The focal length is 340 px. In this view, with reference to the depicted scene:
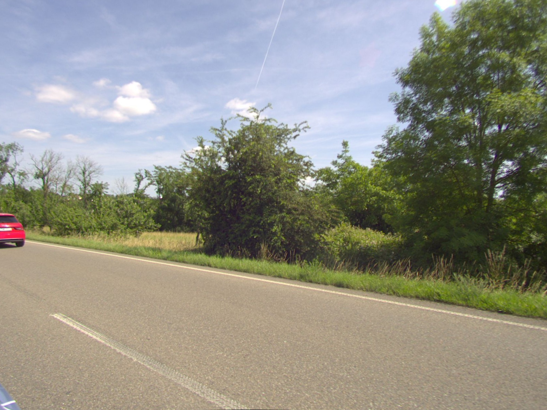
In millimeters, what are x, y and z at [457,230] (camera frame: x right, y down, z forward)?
(6285, 844, 12174)

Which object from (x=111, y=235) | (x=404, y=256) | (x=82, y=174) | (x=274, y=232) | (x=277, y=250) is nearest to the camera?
(x=274, y=232)

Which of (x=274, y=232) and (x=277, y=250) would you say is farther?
(x=277, y=250)

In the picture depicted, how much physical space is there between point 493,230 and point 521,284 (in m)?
2.76

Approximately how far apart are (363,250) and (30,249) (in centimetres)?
1473

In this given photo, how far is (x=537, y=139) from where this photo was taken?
10389 mm

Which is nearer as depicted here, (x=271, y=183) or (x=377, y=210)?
(x=271, y=183)

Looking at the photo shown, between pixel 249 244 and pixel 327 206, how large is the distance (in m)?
3.23

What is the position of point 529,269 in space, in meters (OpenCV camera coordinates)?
(8.66, 2.12, 12.21)

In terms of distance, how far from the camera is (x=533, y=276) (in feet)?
38.5

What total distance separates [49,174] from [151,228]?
5739 centimetres

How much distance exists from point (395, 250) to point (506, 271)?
593 centimetres

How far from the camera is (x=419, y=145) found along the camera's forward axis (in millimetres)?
13611

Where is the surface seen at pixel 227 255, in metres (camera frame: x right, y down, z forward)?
(-1.66, 1.78, 12.23)

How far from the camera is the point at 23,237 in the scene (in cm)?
1214

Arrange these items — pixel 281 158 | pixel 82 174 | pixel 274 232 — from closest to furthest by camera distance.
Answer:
1. pixel 281 158
2. pixel 274 232
3. pixel 82 174

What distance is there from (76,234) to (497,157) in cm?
2387

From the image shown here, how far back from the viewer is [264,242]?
11.8 meters

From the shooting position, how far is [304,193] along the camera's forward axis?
44.6 ft

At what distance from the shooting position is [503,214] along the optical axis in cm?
1380

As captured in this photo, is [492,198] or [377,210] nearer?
[492,198]

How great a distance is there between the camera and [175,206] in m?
76.7

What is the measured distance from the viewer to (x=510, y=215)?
13.1m
